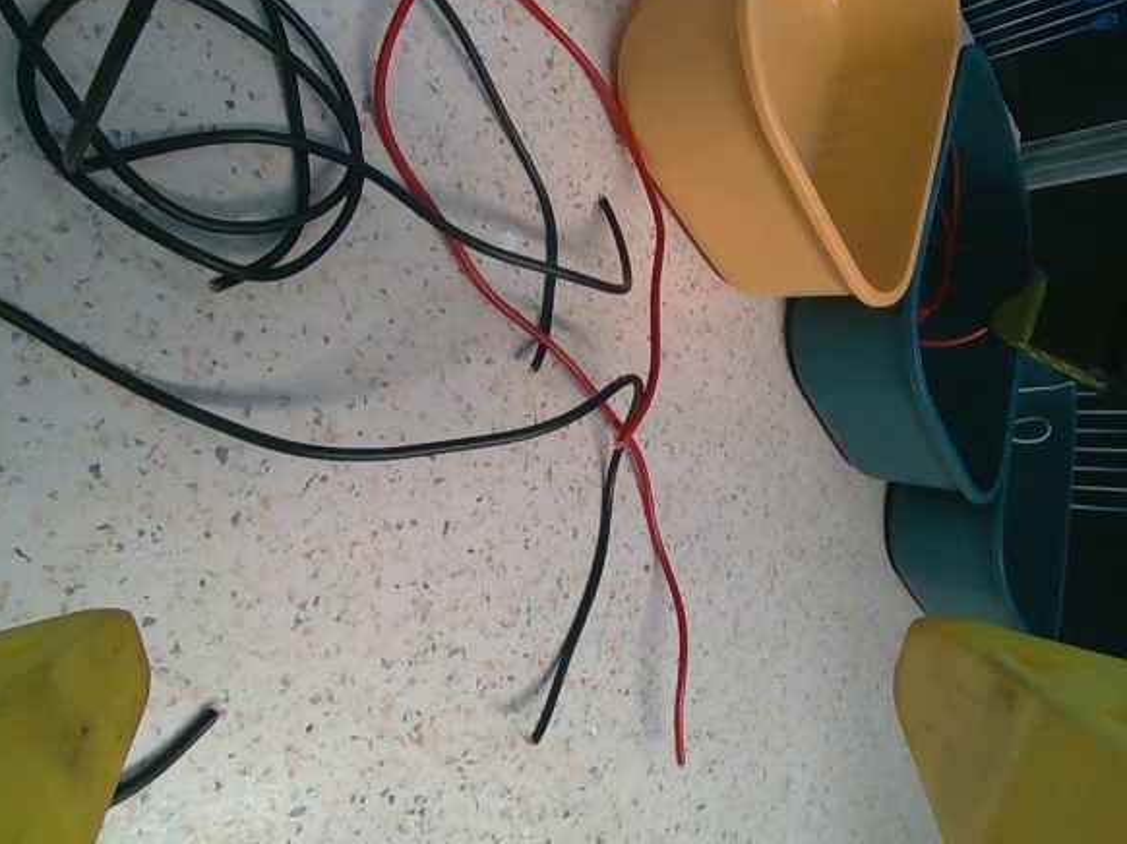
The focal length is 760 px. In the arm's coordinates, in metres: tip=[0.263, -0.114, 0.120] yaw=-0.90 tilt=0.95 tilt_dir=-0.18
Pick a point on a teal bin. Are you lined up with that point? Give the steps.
Teal bin: pixel (914, 413)
Spot straight below the gripper: (170, 560)
Gap right in the image ≈ 0.307 m
Gap up in the image ≈ 0.042 m
Image right, in the arm's axes = (cos(yaw), sin(yaw)) = (cos(-0.90), sin(-0.90)) = (0.622, -0.783)
Image up, in the arm's axes = (-sin(yaw), cos(yaw)) = (0.783, 0.622)
Move = gap right · image right + gap up · image up = 0.307 · (0.622, -0.783) + 0.042 · (0.783, 0.622) = (0.224, -0.214) m
Goal = tip + move = (0.263, -0.114) + (0.224, -0.214) = (0.487, -0.328) m
Distance to move = √(0.224² + (-0.214)²) = 0.310 m
Lined up (within 0.02 m)? 0.310 ≥ 0.02, so no
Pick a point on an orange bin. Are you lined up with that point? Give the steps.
Orange bin: pixel (789, 51)
Spot straight below the gripper: (170, 560)
Gap right in the image ≈ 0.303 m
Gap up in the image ≈ 0.236 m
Image right, in the arm's axes = (cos(yaw), sin(yaw)) = (cos(-0.90), sin(-0.90)) = (0.622, -0.783)
Image up, in the arm's axes = (-sin(yaw), cos(yaw)) = (0.783, 0.622)
Move = gap right · image right + gap up · image up = 0.303 · (0.622, -0.783) + 0.236 · (0.783, 0.622) = (0.373, -0.090) m
Goal = tip + move = (0.263, -0.114) + (0.373, -0.090) = (0.636, -0.204) m
Distance to move = √(0.373² + (-0.090)²) = 0.384 m
Lined up (within 0.02 m)? 0.384 ≥ 0.02, so no
